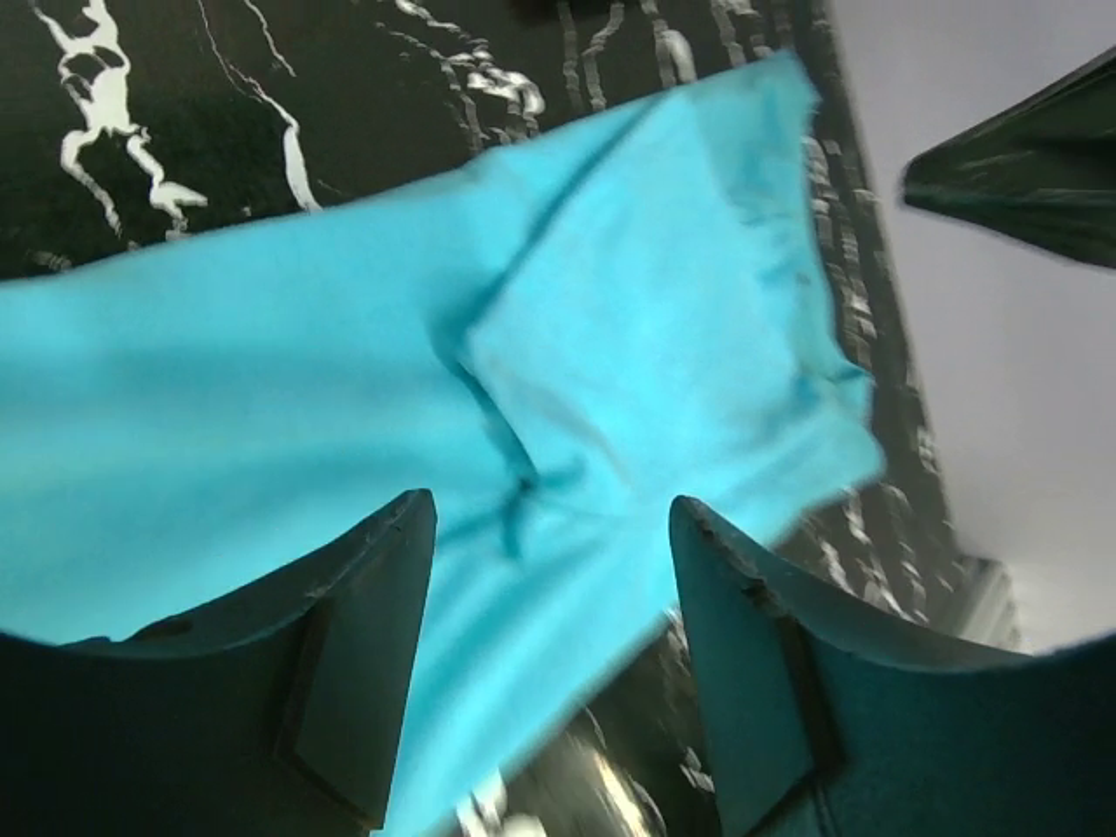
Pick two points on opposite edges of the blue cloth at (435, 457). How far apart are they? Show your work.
Physical size ≈ 19.9 cm
Edges: (360, 203), (524, 755)
Size in pixels = √((524 − 360)² + (755 − 203)²) = 576 px
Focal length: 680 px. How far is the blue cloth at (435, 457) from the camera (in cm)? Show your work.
Depth = focal length × physical size / size in pixels = 680 × 19.9 / 576 = 23.5 cm
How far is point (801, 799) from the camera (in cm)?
7.3
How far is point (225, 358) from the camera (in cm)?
18.7
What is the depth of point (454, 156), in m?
0.242
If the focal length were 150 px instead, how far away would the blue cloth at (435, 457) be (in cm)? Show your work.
Depth = focal length × physical size / size in pixels = 150 × 19.9 / 576 = 5.2 cm
